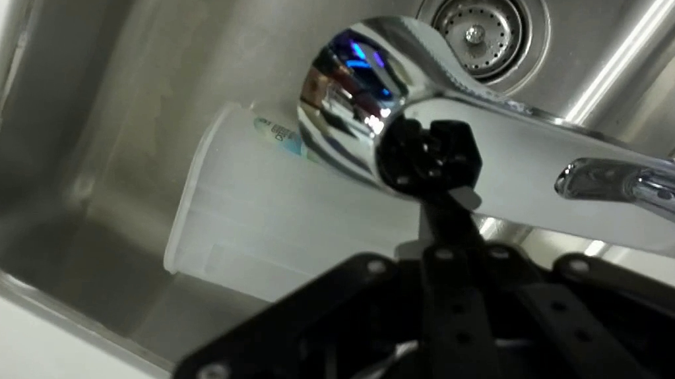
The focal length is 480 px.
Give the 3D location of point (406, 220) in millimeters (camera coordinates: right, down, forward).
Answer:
(65, 29, 456)

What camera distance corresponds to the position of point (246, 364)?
89 millimetres

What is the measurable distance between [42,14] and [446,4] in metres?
0.314

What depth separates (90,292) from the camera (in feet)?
1.513

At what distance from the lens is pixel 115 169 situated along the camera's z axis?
0.496m

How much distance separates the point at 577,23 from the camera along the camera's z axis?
1.338 ft

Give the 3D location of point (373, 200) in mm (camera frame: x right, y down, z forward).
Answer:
(33, 10, 441)

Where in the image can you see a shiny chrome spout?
[350, 100]

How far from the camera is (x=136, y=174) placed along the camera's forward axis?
19.76 inches

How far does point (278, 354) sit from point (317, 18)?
1.283 ft

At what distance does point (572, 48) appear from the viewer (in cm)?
41.6

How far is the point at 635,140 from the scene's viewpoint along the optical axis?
1.237ft

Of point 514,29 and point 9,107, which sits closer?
point 9,107

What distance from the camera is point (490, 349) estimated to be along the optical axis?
3.35 inches

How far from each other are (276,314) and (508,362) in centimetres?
4.7

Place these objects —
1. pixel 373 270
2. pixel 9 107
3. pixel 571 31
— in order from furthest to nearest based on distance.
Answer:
pixel 571 31, pixel 9 107, pixel 373 270

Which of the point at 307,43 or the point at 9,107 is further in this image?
the point at 307,43

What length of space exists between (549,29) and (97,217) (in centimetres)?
46.8
